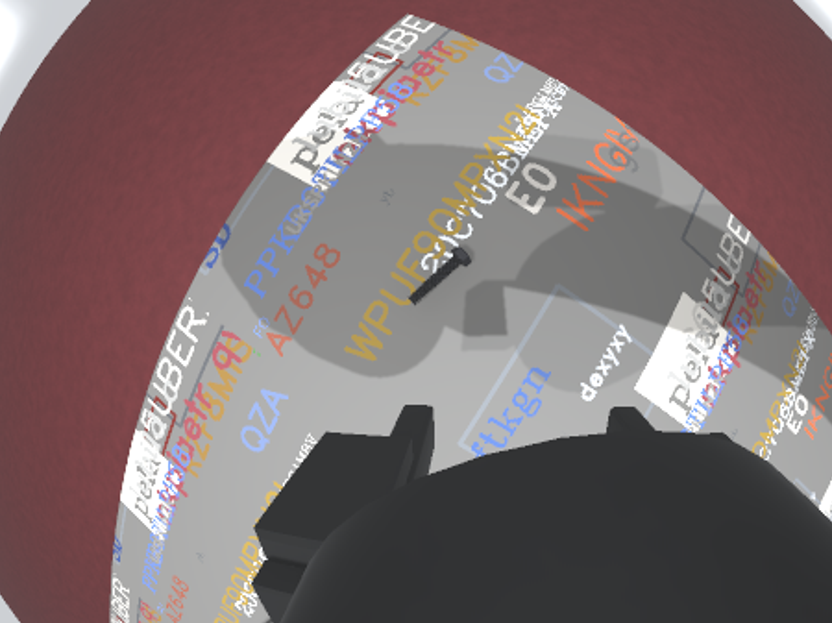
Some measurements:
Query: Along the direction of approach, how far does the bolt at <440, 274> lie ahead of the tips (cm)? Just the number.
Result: 7.8
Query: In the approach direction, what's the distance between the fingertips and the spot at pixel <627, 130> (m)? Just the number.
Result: 0.120
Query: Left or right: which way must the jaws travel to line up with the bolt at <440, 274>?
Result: left
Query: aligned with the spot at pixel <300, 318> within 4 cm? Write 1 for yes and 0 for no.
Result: 0
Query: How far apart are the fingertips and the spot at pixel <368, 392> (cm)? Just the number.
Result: 9.6
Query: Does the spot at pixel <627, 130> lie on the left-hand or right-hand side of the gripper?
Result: right
